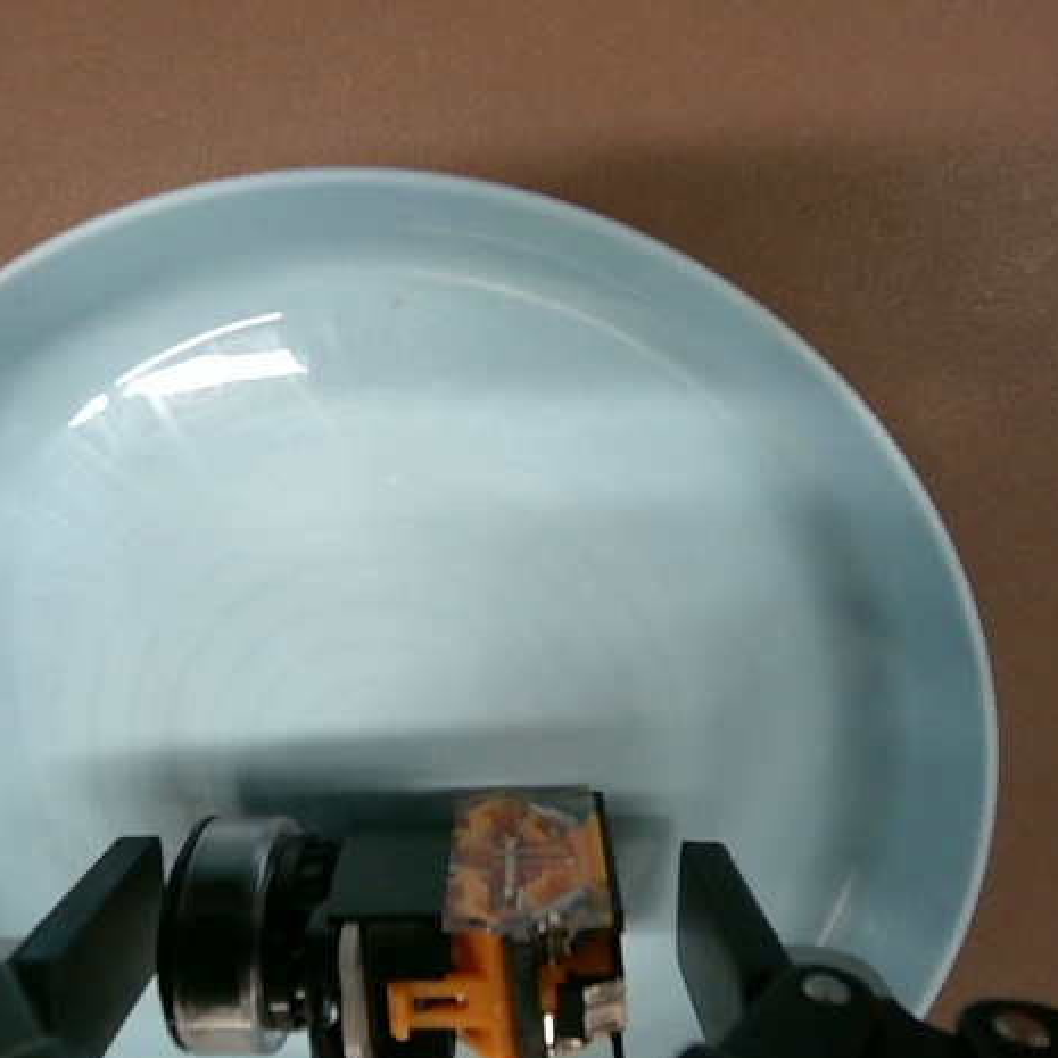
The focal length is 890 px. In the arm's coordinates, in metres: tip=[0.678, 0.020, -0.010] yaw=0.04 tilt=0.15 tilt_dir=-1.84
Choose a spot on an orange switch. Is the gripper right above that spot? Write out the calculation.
Orange switch: at (469, 945)
Spot straight below the gripper: (420, 889)
Gap right in the image ~ 0.012 m
Gap up in the image ~ 0.019 m, after correcting for the viewing angle (in raw pixels, the point is below the landing spot)
Image right, in the arm's axes = (cos(yaw), sin(yaw)) = (cos(0.04), sin(0.04)) = (0.999, 0.040)
Image up, in the arm's axes = (-sin(yaw), cos(yaw)) = (-0.040, 0.999)
Move = gap right * image right + gap up * image up = 0.012 * (0.999, 0.040) + 0.019 * (-0.040, 0.999) = (0.011, 0.019) m
Target = tip + move = (0.678, 0.020) + (0.011, 0.019) = (0.689, 0.039) m
Length of the move = sqrt(0.011**2 + 0.019**2) = 0.022 m
Lined up (within 0.02 m)? 0.022 >= 0.02, so no
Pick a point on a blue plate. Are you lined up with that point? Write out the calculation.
Blue plate: at (424, 344)
Spot straight below the gripper: (420, 889)
Gap right in the image ~ 0.006 m
Gap up in the image ~ 0.099 m
Image right, in the arm's axes = (cos(yaw), sin(yaw)) = (cos(0.04), sin(0.04)) = (0.999, 0.040)
Image up, in the arm's axes = (-sin(yaw), cos(yaw)) = (-0.040, 0.999)
Move = gap right * image right + gap up * image up = 0.006 * (0.999, 0.040) + 0.099 * (-0.040, 0.999) = (0.002, 0.099) m
Target = tip + move = (0.678, 0.020) + (0.002, 0.099) = (0.680, 0.119) m
Length of the move = sqrt(0.002**2 + 0.099**2) = 0.099 m
Lined up (within 0.02 m)? 0.099 >= 0.02, so no
